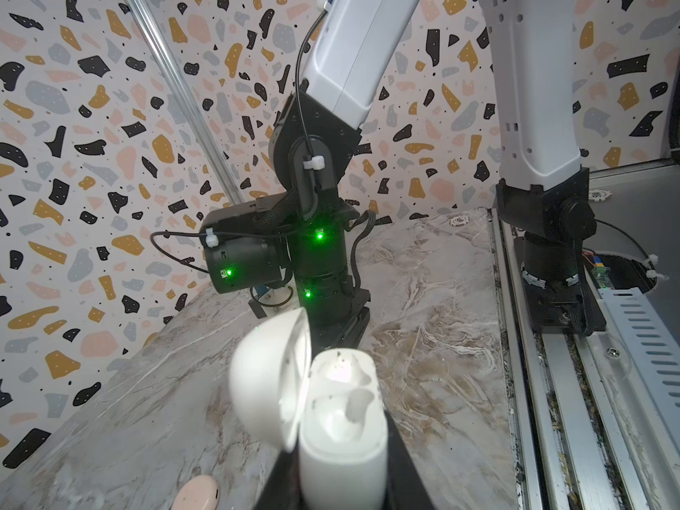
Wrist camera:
1. Give me the depth of the spot at 351,52. I need it in meters. Use a full sentence.
From the lens, the spot at 351,52 is about 0.213 m away.
2. Distance of the spot at 131,118 from the lens? I need it in meters. Use a full sentence.
The depth of the spot at 131,118 is 0.690 m.
3. From the spot at 85,339, how far is the spot at 351,52? I need it in meters. Use a full sentence.
The Euclidean distance from the spot at 85,339 to the spot at 351,52 measures 0.694 m.
